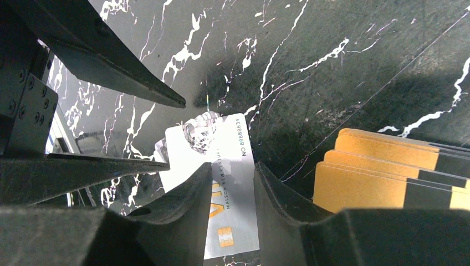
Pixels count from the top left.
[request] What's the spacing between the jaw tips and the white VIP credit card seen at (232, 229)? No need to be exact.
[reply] 0.04 m.
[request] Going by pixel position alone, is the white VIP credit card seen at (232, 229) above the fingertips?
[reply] No.
